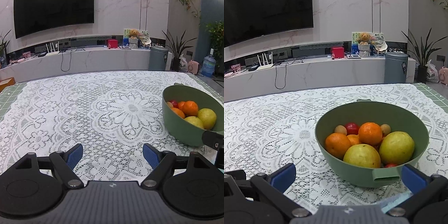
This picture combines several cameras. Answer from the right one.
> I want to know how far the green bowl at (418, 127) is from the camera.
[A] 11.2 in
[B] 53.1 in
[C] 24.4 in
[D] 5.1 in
A
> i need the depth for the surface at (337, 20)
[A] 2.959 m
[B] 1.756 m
B
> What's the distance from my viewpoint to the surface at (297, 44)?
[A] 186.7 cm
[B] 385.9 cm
A
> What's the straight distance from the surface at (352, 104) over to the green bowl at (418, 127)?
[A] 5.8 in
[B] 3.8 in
A
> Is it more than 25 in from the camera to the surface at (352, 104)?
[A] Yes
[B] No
B
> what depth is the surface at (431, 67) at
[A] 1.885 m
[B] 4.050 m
A
